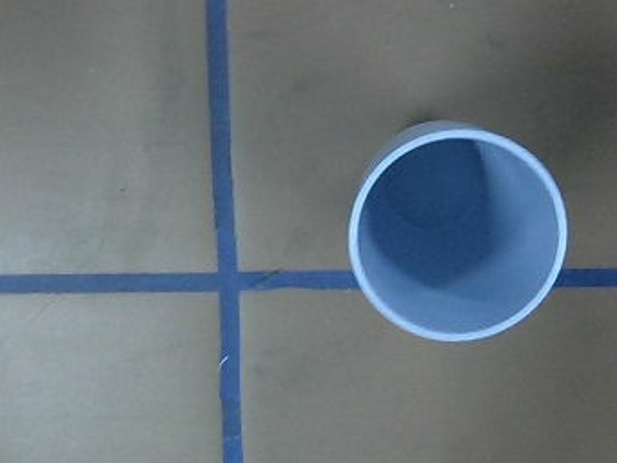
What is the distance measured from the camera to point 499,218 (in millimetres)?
372

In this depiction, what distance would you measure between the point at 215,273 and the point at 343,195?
7.5cm

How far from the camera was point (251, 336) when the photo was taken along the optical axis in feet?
1.396

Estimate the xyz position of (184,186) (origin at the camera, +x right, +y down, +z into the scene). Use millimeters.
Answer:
(-60, -22, 408)

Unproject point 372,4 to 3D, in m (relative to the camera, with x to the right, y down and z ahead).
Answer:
(0.030, -0.104, 0.382)

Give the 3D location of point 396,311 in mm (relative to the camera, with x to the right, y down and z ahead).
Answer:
(33, 29, 311)

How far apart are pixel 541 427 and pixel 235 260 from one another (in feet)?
0.584

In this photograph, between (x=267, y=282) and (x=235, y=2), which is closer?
(x=235, y=2)

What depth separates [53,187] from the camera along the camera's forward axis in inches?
16.20

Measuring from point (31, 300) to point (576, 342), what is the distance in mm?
272

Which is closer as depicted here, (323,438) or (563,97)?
(563,97)

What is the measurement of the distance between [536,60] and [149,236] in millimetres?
203

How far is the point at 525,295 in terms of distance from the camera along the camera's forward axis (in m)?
0.312

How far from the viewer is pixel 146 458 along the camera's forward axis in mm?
444

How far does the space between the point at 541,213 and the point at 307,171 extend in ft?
0.415

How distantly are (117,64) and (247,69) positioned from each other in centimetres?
6.1

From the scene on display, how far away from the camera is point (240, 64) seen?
39.2cm

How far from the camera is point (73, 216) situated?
0.415 metres

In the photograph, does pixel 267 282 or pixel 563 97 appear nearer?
pixel 563 97

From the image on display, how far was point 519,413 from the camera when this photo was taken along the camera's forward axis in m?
0.429

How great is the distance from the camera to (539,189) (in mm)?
308
